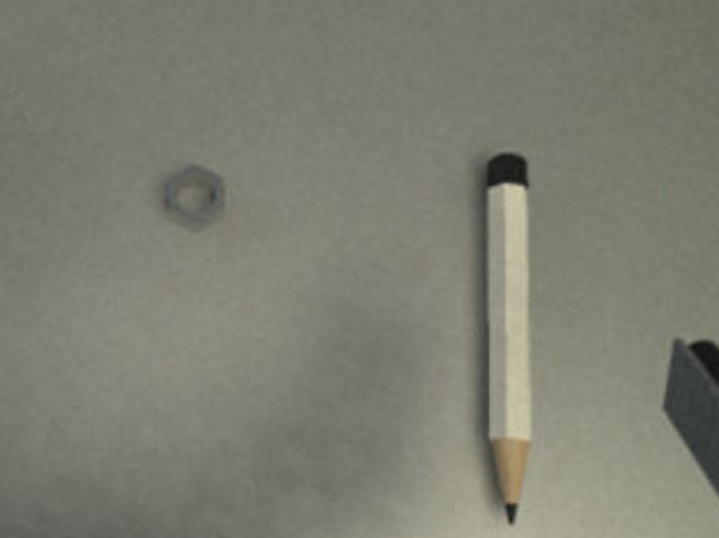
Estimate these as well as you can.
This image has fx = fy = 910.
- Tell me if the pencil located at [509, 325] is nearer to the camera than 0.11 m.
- No.
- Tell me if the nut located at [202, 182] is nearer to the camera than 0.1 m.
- No.
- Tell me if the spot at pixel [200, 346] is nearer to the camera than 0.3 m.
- Yes.
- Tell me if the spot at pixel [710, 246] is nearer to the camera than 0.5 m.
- Yes.
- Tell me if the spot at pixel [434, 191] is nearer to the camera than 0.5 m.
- Yes.
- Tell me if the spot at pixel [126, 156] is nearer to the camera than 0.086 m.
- No.
